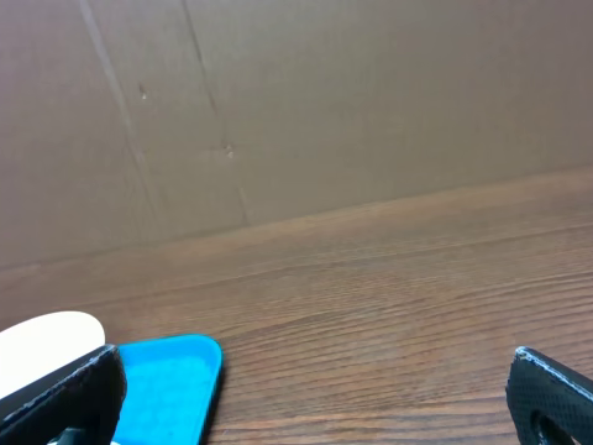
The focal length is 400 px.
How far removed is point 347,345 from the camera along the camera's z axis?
359mm

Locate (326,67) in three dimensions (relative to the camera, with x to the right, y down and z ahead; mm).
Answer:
(41, -208, 536)

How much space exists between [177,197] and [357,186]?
0.287 m

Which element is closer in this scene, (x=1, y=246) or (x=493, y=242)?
(x=493, y=242)

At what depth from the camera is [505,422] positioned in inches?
10.12

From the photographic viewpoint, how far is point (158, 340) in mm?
406

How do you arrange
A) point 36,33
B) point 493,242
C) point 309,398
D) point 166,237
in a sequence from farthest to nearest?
point 166,237 → point 36,33 → point 493,242 → point 309,398

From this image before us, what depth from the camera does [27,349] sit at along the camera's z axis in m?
0.435

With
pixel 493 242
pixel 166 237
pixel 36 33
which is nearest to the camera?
pixel 493 242

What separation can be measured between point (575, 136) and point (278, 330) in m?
0.490

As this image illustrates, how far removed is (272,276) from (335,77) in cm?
27.9

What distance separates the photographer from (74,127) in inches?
24.14

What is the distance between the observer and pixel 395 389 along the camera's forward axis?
0.302m

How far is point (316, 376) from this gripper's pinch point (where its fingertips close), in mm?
259

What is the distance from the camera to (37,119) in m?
0.612

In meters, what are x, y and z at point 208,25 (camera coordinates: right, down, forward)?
(-0.115, -0.257, 0.526)

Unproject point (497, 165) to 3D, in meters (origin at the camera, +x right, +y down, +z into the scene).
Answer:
(0.294, -0.084, 0.572)

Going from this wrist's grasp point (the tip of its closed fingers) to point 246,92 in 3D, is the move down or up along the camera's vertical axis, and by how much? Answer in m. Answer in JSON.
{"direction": "up", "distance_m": 0.217}

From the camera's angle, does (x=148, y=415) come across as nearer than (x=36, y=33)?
Yes

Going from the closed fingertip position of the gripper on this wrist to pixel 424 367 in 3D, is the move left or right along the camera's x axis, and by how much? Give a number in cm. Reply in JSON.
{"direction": "right", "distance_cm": 9.8}

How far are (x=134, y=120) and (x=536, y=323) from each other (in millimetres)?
569

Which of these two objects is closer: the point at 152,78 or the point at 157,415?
the point at 157,415

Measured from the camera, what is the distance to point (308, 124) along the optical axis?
0.575m

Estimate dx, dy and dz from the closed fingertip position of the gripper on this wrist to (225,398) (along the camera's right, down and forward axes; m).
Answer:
(-0.063, 0.113, 0.243)

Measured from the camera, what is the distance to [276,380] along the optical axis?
1.124 ft

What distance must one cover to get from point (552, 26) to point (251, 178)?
1.484 feet

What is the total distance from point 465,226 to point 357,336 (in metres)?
0.221
